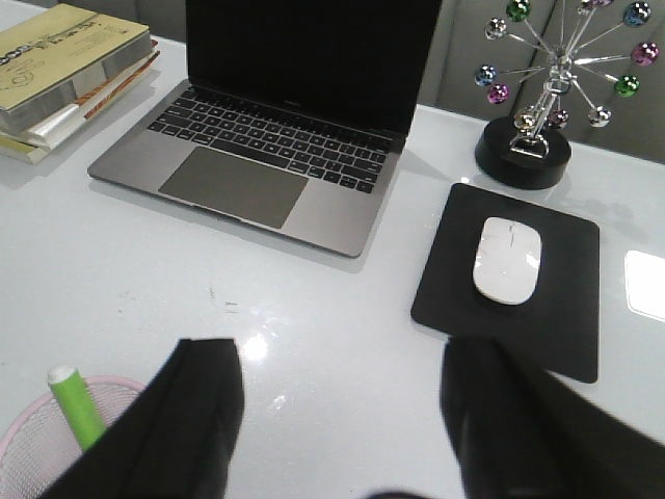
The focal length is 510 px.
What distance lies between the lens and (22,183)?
0.532 meters

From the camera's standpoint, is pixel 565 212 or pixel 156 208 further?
pixel 565 212

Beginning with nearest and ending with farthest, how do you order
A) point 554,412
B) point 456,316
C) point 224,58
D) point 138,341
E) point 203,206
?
point 554,412
point 138,341
point 456,316
point 203,206
point 224,58

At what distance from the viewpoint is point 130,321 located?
0.433 m

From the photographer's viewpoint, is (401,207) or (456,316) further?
(401,207)

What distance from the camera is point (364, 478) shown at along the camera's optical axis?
0.364m

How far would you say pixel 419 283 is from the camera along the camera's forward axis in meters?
0.487

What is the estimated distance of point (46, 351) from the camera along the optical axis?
0.408 meters

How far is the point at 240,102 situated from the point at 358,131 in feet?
0.508

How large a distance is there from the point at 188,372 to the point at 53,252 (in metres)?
0.439

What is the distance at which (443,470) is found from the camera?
1.223ft

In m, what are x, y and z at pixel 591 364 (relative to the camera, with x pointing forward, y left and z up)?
(0.440, -0.224, -0.108)

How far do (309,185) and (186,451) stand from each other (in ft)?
1.573

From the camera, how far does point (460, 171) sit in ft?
1.989

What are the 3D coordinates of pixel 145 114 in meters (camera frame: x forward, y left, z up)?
(0.611, 0.218, 0.145)

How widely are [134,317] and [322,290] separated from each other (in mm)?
164

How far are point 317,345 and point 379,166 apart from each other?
0.782ft

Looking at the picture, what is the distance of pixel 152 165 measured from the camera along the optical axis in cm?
55.2

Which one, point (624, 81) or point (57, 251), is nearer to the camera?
point (57, 251)

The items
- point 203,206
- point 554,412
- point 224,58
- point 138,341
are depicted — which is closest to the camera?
point 554,412

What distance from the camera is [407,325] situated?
453mm

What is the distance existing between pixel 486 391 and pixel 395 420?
320 millimetres

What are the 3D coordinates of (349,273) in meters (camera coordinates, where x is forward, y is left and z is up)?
(0.488, -0.019, -0.035)
